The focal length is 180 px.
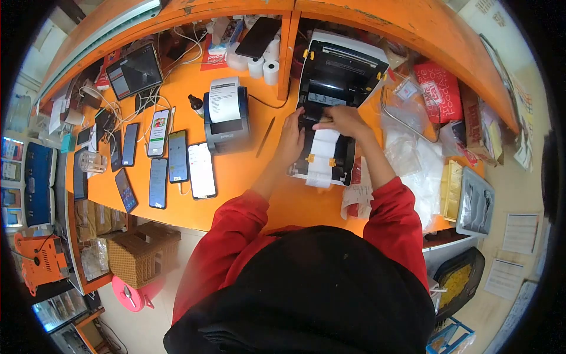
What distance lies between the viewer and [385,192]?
0.318 m

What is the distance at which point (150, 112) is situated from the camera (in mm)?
515

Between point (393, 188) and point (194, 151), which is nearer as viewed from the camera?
point (393, 188)

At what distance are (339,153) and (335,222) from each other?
0.199 m

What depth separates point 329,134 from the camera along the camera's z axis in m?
0.442

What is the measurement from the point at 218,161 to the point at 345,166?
0.357 m

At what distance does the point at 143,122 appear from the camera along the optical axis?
1.688ft

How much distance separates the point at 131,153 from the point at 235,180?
0.419 metres

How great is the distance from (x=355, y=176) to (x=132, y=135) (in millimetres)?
772

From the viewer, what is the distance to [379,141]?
1.776 ft

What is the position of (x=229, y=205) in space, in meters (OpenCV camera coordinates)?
(-0.102, 0.061, 0.367)

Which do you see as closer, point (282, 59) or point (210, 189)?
point (282, 59)

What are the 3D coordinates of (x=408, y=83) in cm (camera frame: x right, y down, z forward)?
(49.0, -35.0, 49.1)

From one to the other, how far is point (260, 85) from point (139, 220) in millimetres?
1399

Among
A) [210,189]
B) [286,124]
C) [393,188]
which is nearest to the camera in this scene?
[393,188]

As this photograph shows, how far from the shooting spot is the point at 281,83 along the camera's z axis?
0.449 metres

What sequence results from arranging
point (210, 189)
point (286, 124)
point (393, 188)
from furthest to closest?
point (210, 189)
point (286, 124)
point (393, 188)

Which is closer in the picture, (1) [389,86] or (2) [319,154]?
(2) [319,154]

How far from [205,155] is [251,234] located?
29.2 cm

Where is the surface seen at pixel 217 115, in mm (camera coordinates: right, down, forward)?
(-162, -158, 442)

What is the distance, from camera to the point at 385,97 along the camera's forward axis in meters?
0.545

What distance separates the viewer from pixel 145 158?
0.506 m

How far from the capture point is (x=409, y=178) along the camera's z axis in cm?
50.3
